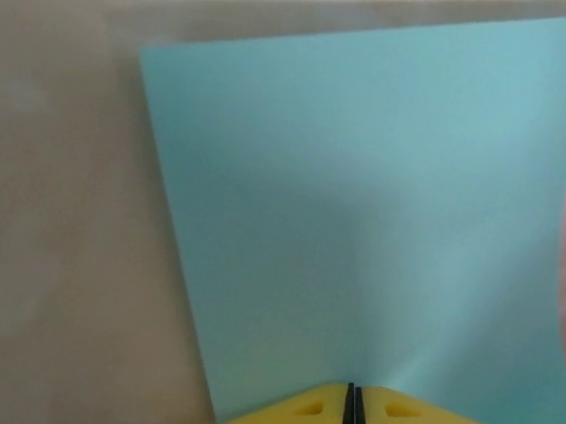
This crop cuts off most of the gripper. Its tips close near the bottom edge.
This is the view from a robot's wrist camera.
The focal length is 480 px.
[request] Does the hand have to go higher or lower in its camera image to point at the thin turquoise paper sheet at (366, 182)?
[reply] Up
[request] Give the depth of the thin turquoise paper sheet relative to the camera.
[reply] 84 millimeters
